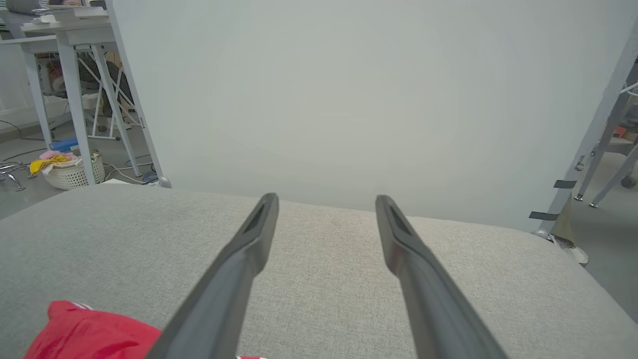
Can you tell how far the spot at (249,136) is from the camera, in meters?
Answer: about 0.706 meters
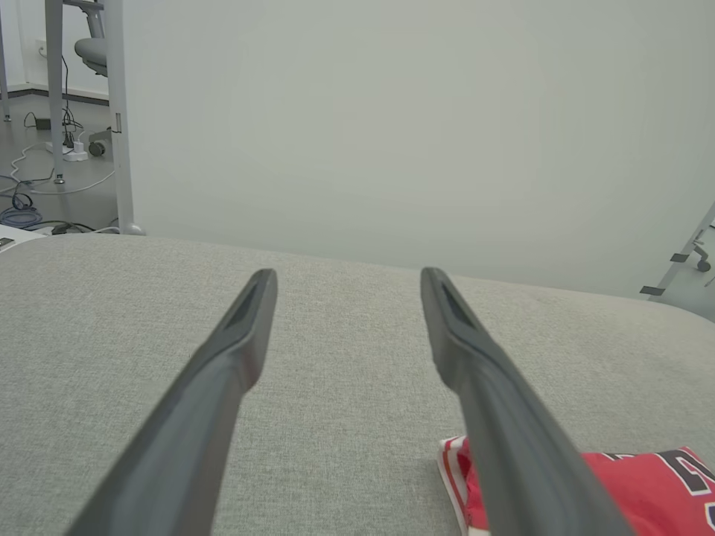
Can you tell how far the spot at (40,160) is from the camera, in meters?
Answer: about 1.490 meters
